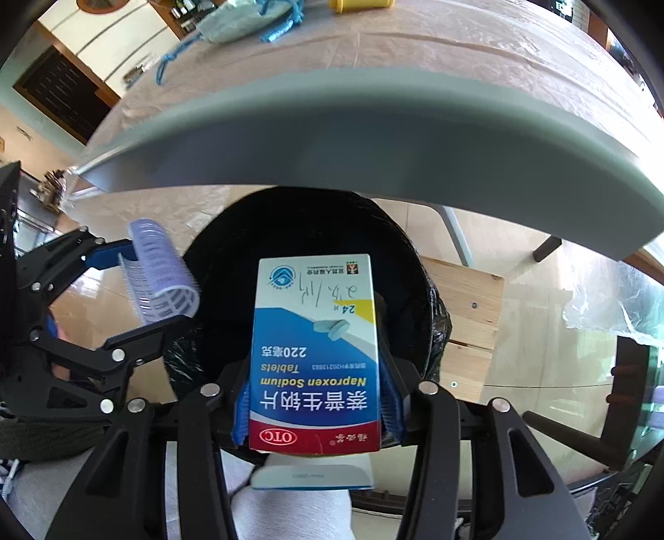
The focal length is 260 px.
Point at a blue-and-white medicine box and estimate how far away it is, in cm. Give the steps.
Position in the image: (317, 353)
Opposite edges: (250, 358), (378, 353)
Span in the image = sqrt((378 - 250)^2 + (358 - 353)^2) = 128 px
Real span: about 4.5 cm
Depth = focal length * real span / span in the image = 260 * 4.5 / 128 = 9.1 cm
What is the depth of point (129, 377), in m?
0.09
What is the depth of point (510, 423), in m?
0.05
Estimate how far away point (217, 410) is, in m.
0.07
